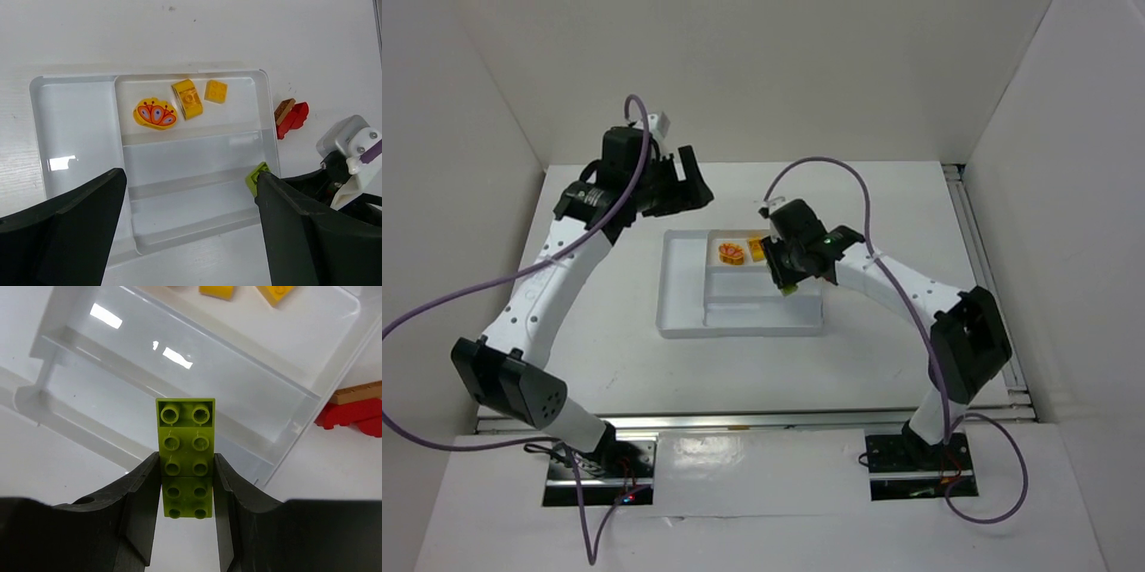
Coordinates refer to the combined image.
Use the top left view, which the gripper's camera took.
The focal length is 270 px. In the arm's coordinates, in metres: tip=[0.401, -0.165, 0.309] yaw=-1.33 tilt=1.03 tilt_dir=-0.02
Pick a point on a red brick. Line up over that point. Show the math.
Red brick: at (296, 119)
Where the gripper would land: (120, 172)
Error right in the image ≈ 0.310 m
Error up in the image ≈ 0.100 m
Image right, in the arm's axes = (cos(yaw), sin(yaw)) = (cos(-1.33), sin(-1.33)) = (0.238, -0.971)
Image up, in the arm's axes = (-sin(yaw), cos(yaw)) = (0.971, 0.238)
Move = error right * image right + error up * image up = 0.310 * (0.238, -0.971) + 0.100 * (0.971, 0.238) = (0.171, -0.277) m
New position = tip + move = (0.401, -0.165) + (0.171, -0.277) = (0.572, -0.442) m
Distance to move = sqrt(0.171^2 + (-0.277)^2) = 0.326 m
Lined up before the move (within 0.02 m)? 0.326 >= 0.02, so no
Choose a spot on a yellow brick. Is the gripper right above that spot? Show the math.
Yellow brick: at (188, 99)
Where the gripper would land: (120, 172)
Error right in the image ≈ 0.098 m
Error up in the image ≈ 0.117 m
Image right, in the arm's axes = (cos(yaw), sin(yaw)) = (cos(-1.33), sin(-1.33)) = (0.238, -0.971)
Image up, in the arm's axes = (-sin(yaw), cos(yaw)) = (0.971, 0.238)
Move = error right * image right + error up * image up = 0.098 * (0.238, -0.971) + 0.117 * (0.971, 0.238) = (0.137, -0.067) m
New position = tip + move = (0.401, -0.165) + (0.137, -0.067) = (0.538, -0.232) m
Distance to move = sqrt(0.137^2 + (-0.067)^2) = 0.153 m
Lined up (within 0.02 m)? 0.153 >= 0.02, so no
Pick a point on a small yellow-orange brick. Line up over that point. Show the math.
Small yellow-orange brick: at (215, 91)
Where the gripper would land: (120, 172)
Error right in the image ≈ 0.145 m
Error up in the image ≈ 0.135 m
Image right, in the arm's axes = (cos(yaw), sin(yaw)) = (cos(-1.33), sin(-1.33)) = (0.238, -0.971)
Image up, in the arm's axes = (-sin(yaw), cos(yaw)) = (0.971, 0.238)
Move = error right * image right + error up * image up = 0.145 * (0.238, -0.971) + 0.135 * (0.971, 0.238) = (0.166, -0.109) m
New position = tip + move = (0.401, -0.165) + (0.166, -0.109) = (0.567, -0.274) m
Distance to move = sqrt(0.166^2 + (-0.109)^2) = 0.199 m
Lined up before the move (within 0.02 m)? 0.199 >= 0.02, so no
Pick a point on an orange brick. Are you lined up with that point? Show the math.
Orange brick: at (283, 108)
Where the gripper would land: (120, 172)
Error right in the image ≈ 0.290 m
Error up in the image ≈ 0.121 m
Image right, in the arm's axes = (cos(yaw), sin(yaw)) = (cos(-1.33), sin(-1.33)) = (0.238, -0.971)
Image up, in the arm's axes = (-sin(yaw), cos(yaw)) = (0.971, 0.238)
Move = error right * image right + error up * image up = 0.290 * (0.238, -0.971) + 0.121 * (0.971, 0.238) = (0.187, -0.253) m
New position = tip + move = (0.401, -0.165) + (0.187, -0.253) = (0.588, -0.418) m
Distance to move = sqrt(0.187^2 + (-0.253)^2) = 0.315 m
Lined up (within 0.02 m)? 0.315 >= 0.02, so no
